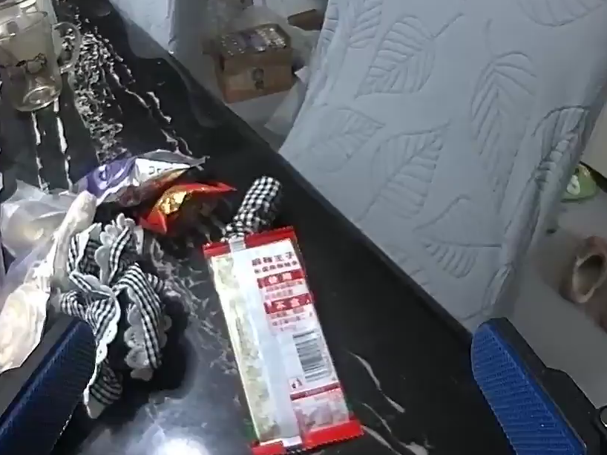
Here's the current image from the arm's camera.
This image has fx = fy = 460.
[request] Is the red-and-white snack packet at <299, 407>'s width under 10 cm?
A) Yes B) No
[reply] A
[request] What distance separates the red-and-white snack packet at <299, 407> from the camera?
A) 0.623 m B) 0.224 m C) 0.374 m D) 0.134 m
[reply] B
